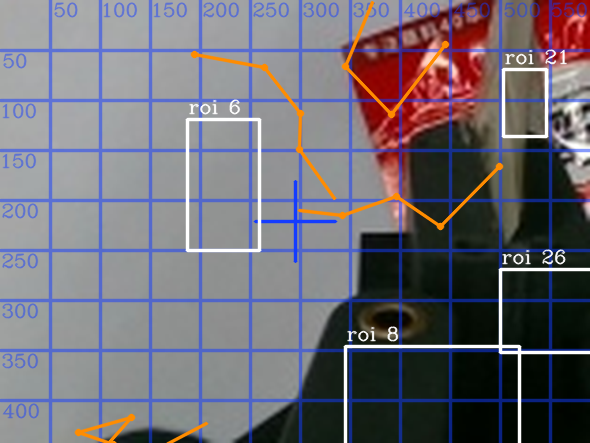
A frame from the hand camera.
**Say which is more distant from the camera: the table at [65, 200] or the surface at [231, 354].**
the table at [65, 200]

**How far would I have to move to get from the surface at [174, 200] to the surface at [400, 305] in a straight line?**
roughly 30.4 centimetres

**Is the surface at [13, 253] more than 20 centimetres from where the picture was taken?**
yes

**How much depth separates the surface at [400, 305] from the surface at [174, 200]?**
roughly 29.7 centimetres

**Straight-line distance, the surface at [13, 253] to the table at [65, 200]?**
roughly 3.2 centimetres

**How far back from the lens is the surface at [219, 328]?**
roughly 34.0 centimetres

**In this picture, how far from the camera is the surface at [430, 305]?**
roughly 7.6 centimetres

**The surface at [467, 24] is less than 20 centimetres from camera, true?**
no

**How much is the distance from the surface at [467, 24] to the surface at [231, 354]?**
roughly 17.1 centimetres

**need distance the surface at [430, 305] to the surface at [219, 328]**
roughly 26.9 centimetres

